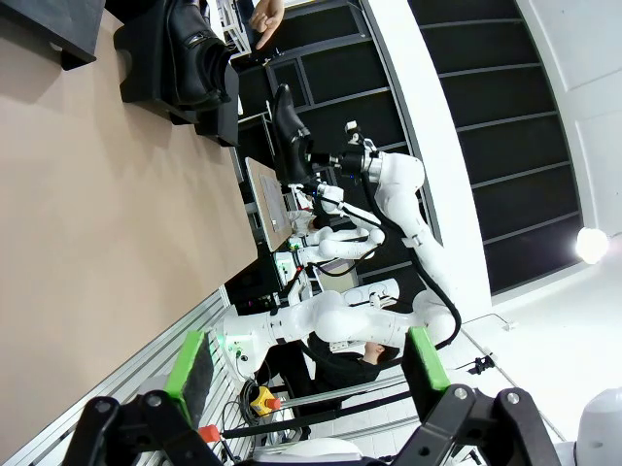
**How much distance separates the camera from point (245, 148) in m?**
Around 5.37m.

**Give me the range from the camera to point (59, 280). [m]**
That's 0.31m.

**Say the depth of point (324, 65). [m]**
I'd estimate 4.99m.

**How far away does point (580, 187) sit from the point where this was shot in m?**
Somewhere near 4.83m.

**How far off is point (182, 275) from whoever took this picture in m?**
Estimated at 0.63m.

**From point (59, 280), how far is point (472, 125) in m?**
Just about 5.51m.

